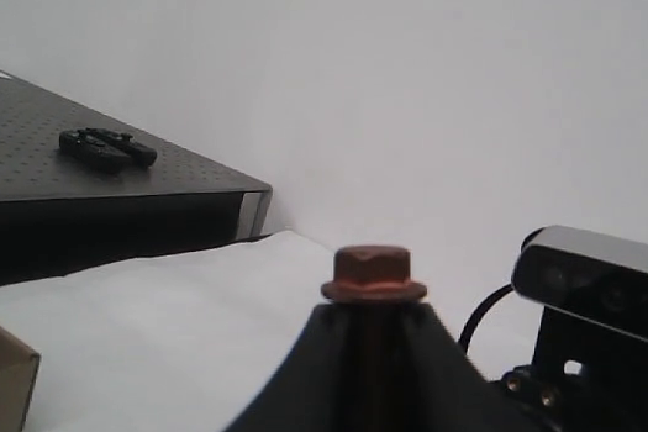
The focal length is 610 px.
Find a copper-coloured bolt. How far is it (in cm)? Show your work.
Pixel: (370, 274)
Endpoints: (373, 246), (373, 301)
Apparent size = 301 - 246 = 55 px
True size: about 1.0 cm
Distance = focal length * true size / apparent size = 610 * 1.0 / 55 = 11.1 cm
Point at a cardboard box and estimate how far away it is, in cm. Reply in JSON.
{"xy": [3, 364], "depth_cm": 34.0}
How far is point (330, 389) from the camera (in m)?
0.085
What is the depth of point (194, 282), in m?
0.616
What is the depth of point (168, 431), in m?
0.383
